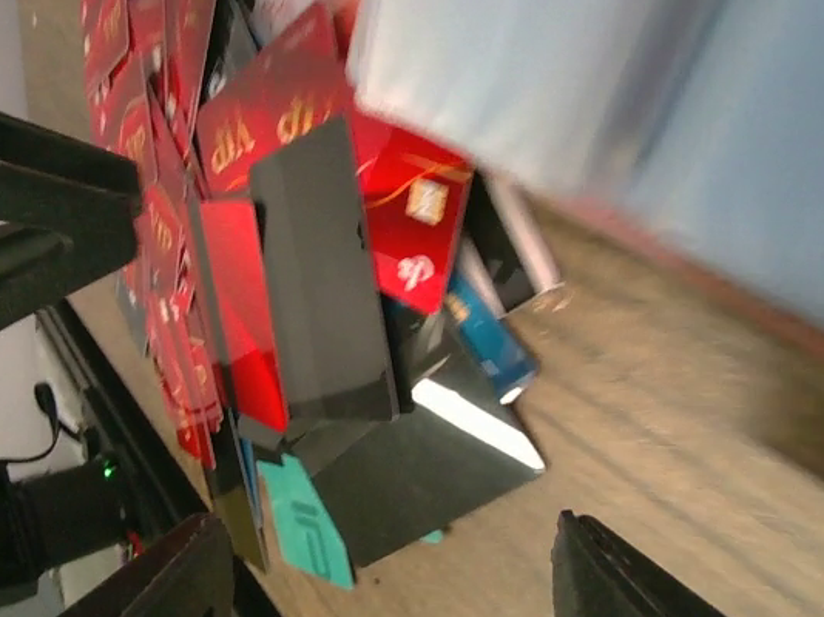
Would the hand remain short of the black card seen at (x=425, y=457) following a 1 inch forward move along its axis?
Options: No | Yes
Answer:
Yes
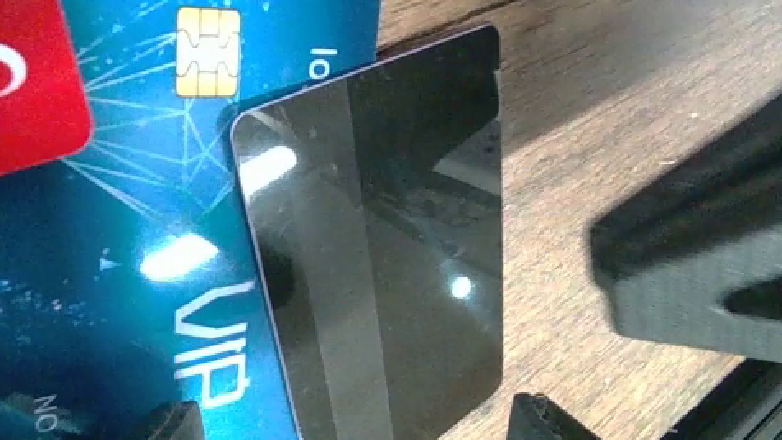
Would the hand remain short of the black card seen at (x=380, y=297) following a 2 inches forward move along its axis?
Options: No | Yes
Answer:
No
